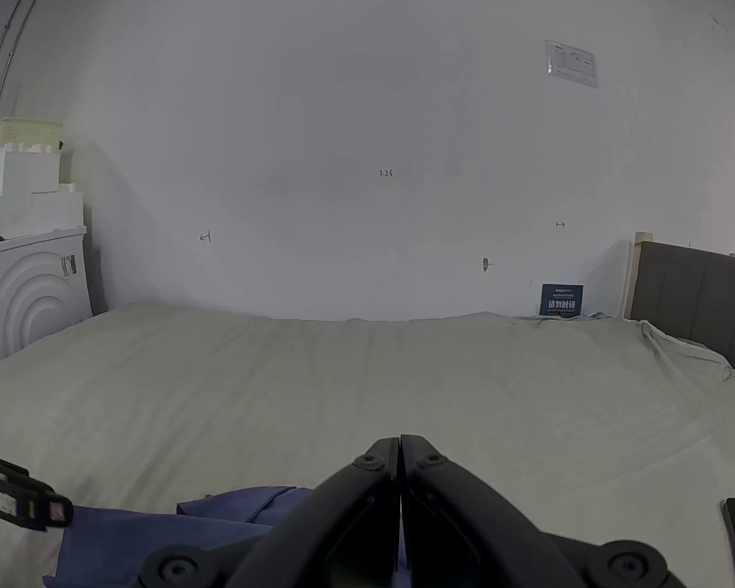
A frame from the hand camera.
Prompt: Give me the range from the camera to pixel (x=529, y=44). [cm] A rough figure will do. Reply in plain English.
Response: Pixel (x=529, y=44) sits 80 cm from the camera.

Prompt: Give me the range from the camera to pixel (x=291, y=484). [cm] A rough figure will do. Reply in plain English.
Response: Pixel (x=291, y=484) sits 33 cm from the camera.

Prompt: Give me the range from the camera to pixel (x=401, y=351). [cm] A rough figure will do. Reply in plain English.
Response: Pixel (x=401, y=351) sits 72 cm from the camera.

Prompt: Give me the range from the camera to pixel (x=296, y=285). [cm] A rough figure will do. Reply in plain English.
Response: Pixel (x=296, y=285) sits 106 cm from the camera.

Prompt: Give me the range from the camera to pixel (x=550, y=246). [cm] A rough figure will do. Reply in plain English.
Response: Pixel (x=550, y=246) sits 96 cm from the camera.

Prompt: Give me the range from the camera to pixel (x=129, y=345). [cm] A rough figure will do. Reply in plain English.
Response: Pixel (x=129, y=345) sits 70 cm from the camera.

